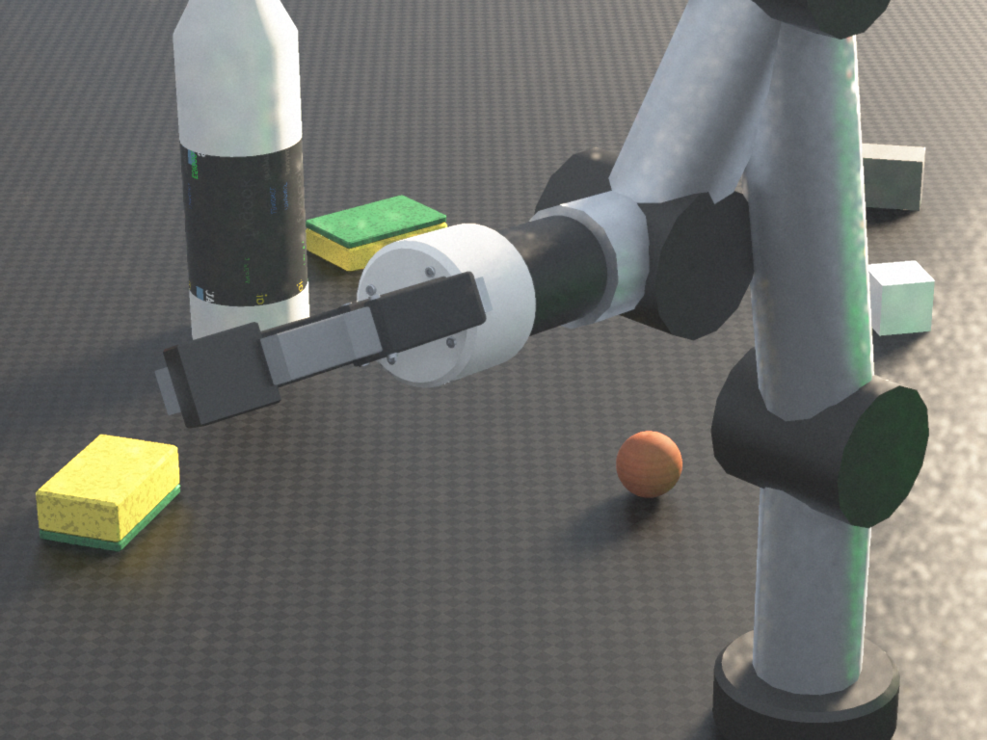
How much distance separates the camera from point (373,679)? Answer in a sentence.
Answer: The camera is 1.3 m from point (373,679).
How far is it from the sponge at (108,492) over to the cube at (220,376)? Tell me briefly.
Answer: Just about 0.6 m.
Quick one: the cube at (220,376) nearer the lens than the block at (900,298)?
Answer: yes
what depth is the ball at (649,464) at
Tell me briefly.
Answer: 1.5 m, roughly.
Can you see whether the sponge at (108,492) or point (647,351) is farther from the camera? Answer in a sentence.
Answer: Point (647,351) is the farther one.
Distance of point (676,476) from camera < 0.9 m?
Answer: no
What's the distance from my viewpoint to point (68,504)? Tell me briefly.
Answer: About 1.5 m from the camera.
